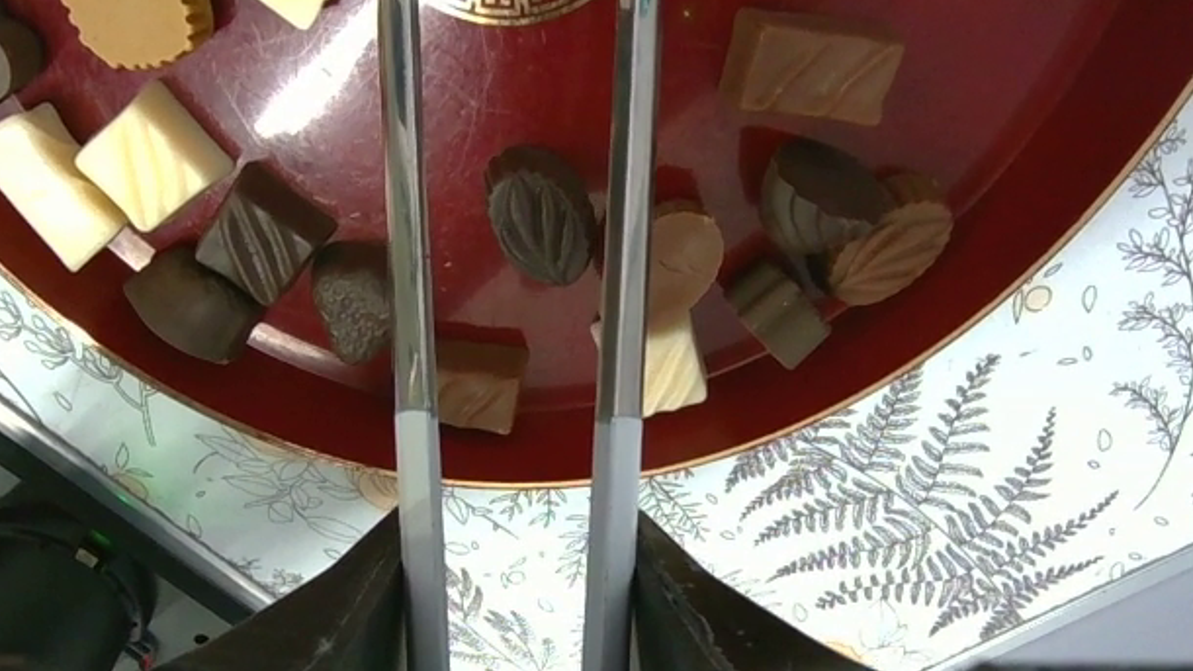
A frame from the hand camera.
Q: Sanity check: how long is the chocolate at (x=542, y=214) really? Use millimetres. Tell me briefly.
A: Physically, the chocolate at (x=542, y=214) is about 35mm in length.
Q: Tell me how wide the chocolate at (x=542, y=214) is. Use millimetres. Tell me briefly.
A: Edge to edge, the chocolate at (x=542, y=214) spans 24mm.
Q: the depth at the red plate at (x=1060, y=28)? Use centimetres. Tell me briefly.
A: The red plate at (x=1060, y=28) appears at a camera distance of 19.1cm.
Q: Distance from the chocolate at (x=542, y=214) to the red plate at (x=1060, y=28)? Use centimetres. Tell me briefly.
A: The distance of the red plate at (x=1060, y=28) from the chocolate at (x=542, y=214) is about 12.6cm.
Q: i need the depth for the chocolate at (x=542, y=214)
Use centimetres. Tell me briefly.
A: Measured from the camera, the chocolate at (x=542, y=214) is 20.2cm away.
